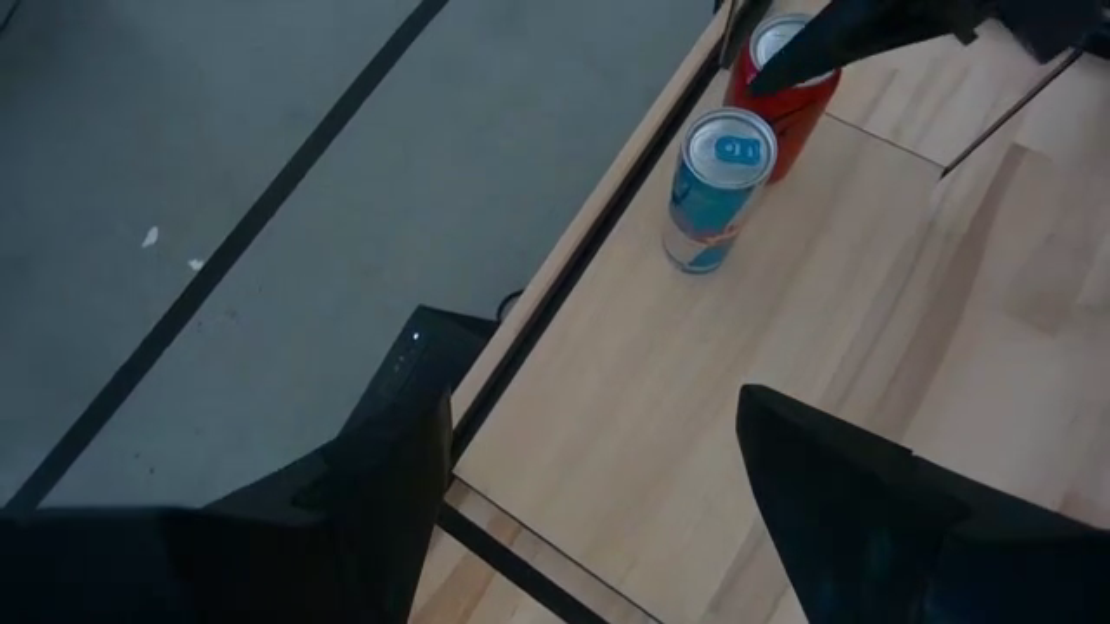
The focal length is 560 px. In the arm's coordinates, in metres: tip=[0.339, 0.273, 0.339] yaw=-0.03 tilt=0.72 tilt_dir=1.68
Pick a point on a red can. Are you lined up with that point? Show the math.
Red can: at (791, 110)
Where the gripper would land if lowered vertically: (629, 498)
Offset right in the picture ≈ 0.111 m
Offset up in the picture ≈ 0.223 m
Picture right, in the arm's axes = (cos(yaw), sin(yaw)) = (cos(-0.03), sin(-0.03)) = (1.000, -0.030)
Picture up, in the arm's axes = (-sin(yaw), cos(yaw)) = (0.030, 1.000)
Move = offset right · picture right + offset up · picture up = 0.111 · (1.000, -0.030) + 0.223 · (0.030, 1.000) = (0.118, 0.220) m
Goal = tip + move = (0.339, 0.273) + (0.118, 0.220) = (0.457, 0.493) m
Length of the move = √(0.118² + 0.220²) = 0.250 m
Lined up (within 0.02 m)? 0.250 ≥ 0.02, so no
